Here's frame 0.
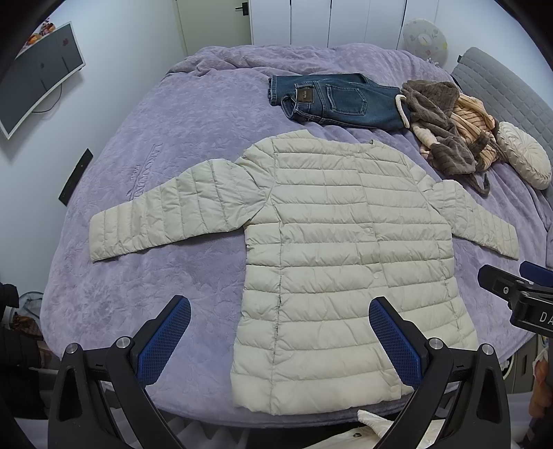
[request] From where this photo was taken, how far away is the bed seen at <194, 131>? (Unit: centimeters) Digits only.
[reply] 51.1
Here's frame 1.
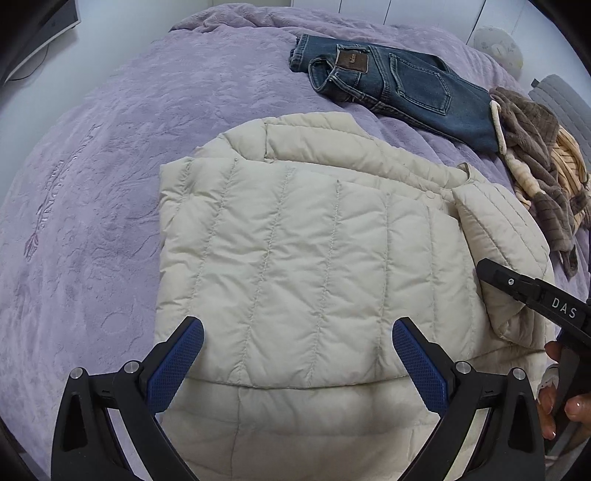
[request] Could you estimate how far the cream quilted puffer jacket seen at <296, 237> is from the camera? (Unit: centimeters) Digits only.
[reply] 14.8
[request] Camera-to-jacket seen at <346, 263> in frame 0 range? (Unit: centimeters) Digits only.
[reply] 32.1
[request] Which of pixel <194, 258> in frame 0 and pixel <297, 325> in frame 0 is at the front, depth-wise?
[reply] pixel <297, 325> in frame 0
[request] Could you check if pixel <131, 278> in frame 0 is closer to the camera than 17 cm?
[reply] no
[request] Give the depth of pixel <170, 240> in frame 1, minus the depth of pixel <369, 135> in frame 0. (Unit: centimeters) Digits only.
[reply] -37.3
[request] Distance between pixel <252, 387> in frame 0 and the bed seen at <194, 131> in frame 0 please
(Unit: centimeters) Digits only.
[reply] 60.0
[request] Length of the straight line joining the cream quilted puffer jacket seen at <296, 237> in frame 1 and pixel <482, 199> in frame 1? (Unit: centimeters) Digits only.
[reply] 20.0
